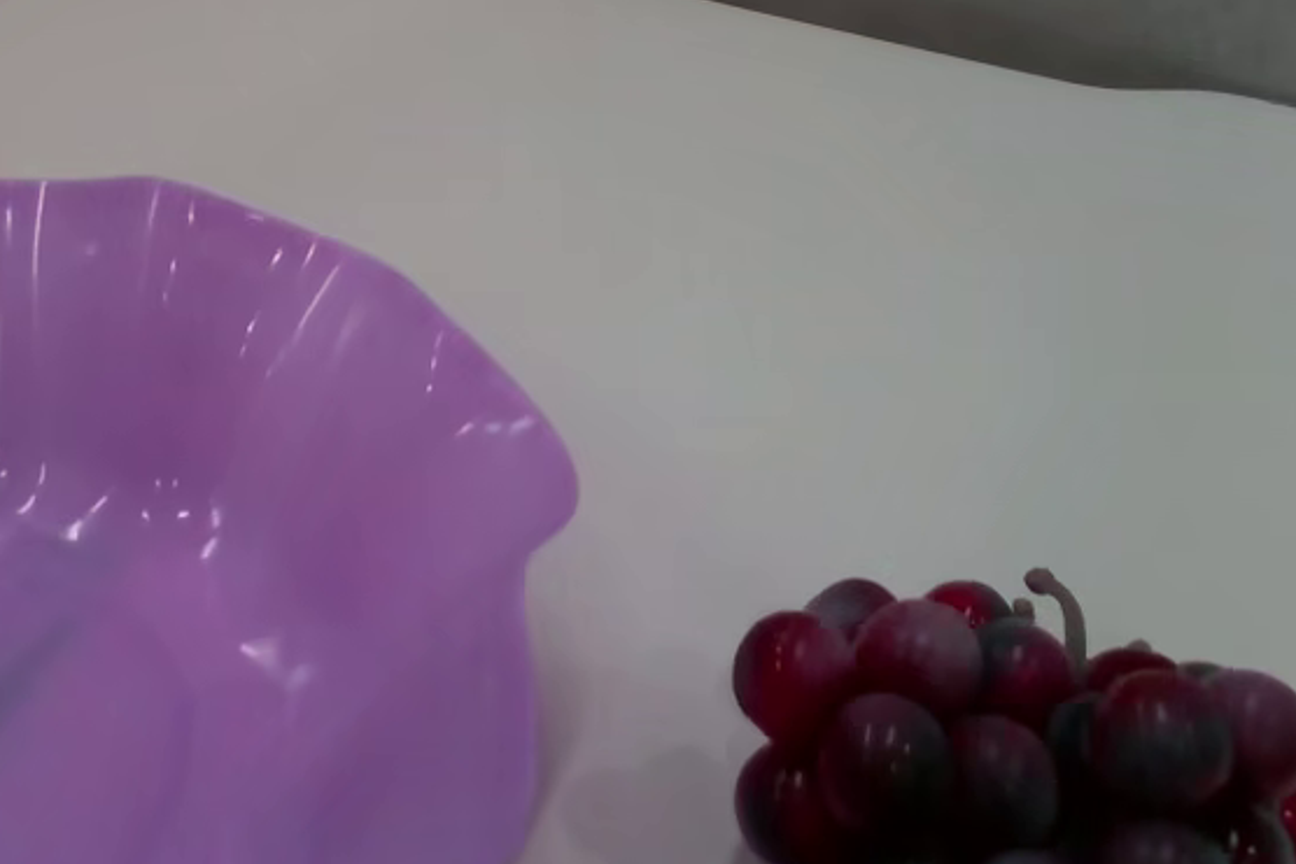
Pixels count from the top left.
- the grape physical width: 1.4 cm
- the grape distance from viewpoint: 19.9 cm
